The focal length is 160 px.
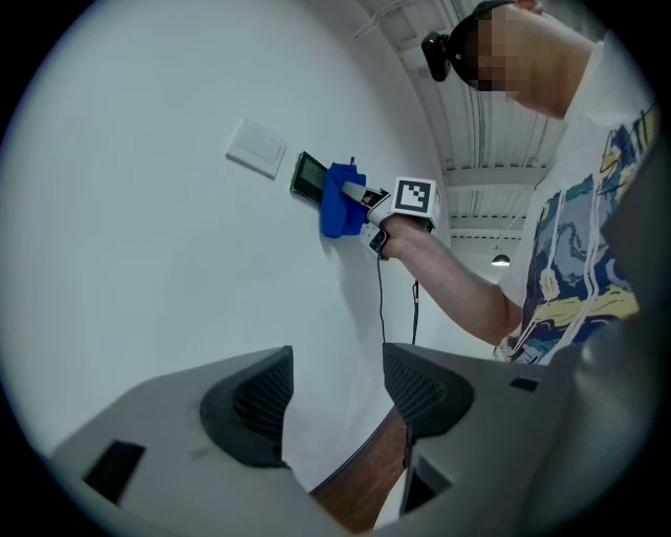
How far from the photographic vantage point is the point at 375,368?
544 mm

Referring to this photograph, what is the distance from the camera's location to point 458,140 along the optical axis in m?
1.044

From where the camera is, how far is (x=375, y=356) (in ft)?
1.741

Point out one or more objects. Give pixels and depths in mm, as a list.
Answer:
- blue cloth (338, 200): 311 mm
- white switch plate (257, 148): 204 mm

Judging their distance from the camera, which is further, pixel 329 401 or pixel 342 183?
pixel 329 401

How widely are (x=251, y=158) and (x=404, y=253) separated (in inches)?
11.66

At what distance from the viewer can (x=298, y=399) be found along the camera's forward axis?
29.3 centimetres

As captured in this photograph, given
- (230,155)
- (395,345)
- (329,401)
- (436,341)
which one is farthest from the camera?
(436,341)

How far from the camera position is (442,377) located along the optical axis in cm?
4.5

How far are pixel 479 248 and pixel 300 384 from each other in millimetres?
2569

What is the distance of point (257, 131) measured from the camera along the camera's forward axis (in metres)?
0.195

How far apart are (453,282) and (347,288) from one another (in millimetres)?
238

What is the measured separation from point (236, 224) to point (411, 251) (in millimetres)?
281

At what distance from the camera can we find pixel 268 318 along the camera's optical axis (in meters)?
0.250

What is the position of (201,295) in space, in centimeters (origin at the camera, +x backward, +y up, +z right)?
(-17.6, -3.7, -18.3)

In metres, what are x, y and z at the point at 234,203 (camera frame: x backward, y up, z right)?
(-0.200, 0.094, -0.150)

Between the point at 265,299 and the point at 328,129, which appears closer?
the point at 265,299

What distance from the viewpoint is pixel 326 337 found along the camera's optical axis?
34.9 centimetres
